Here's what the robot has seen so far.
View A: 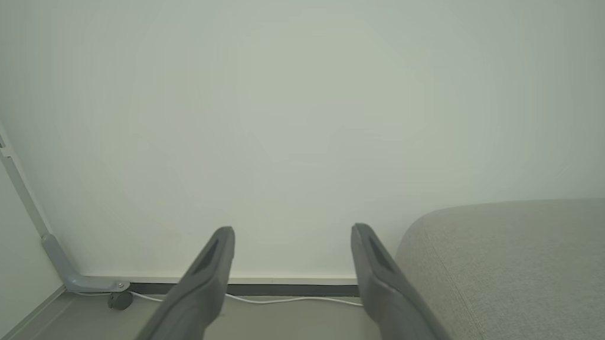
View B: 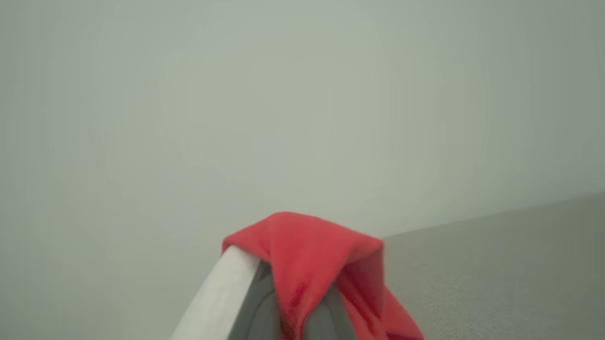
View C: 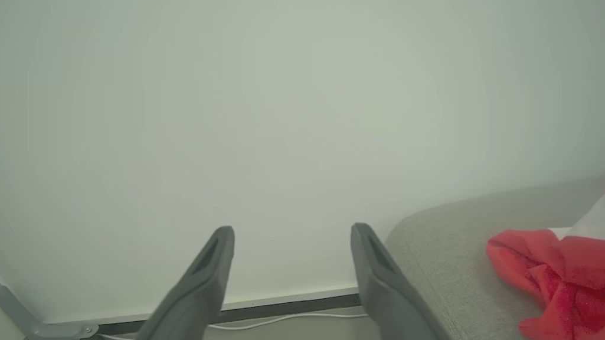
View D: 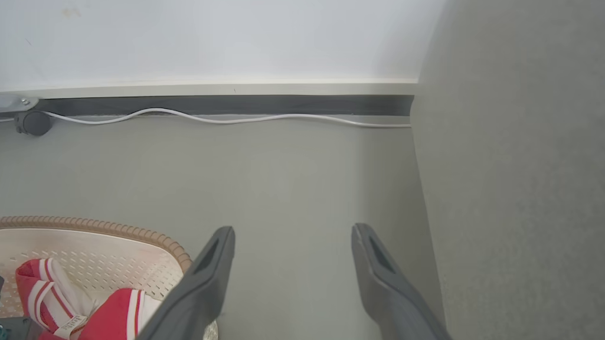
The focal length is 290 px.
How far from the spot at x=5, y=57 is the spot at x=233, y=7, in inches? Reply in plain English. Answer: I'd say 20.1 inches.
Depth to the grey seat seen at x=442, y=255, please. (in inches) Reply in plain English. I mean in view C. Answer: I'd estimate 14.4 inches.
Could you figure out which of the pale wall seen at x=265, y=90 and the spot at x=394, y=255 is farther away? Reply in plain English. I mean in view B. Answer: That would be the pale wall seen at x=265, y=90.
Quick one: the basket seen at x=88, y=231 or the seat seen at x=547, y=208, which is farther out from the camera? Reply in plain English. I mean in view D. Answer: The basket is the more distant one.
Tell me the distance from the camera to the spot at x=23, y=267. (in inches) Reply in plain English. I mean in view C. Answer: The depth is 26.6 inches.
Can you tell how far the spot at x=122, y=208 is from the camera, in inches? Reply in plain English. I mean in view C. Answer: I'd estimate 24.6 inches.
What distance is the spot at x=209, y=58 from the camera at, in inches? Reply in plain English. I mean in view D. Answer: Roughly 21.9 inches.
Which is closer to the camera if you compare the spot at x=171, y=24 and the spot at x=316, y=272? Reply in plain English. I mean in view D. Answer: The spot at x=316, y=272 is the nearer one.
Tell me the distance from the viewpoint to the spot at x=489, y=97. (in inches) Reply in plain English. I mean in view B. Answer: About 29.5 inches from the camera.
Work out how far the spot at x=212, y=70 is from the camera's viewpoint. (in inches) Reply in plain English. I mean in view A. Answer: I'd estimate 24.5 inches.
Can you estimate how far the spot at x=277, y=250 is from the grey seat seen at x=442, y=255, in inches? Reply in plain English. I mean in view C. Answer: Approximately 15.8 inches.
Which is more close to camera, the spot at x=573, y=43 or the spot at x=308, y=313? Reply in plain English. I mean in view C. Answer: The spot at x=573, y=43, it seems.
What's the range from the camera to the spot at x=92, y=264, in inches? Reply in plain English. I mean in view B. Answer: Looks like 27.2 inches.
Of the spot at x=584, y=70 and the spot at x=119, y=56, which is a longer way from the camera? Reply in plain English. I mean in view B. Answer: The more distant is the spot at x=584, y=70.
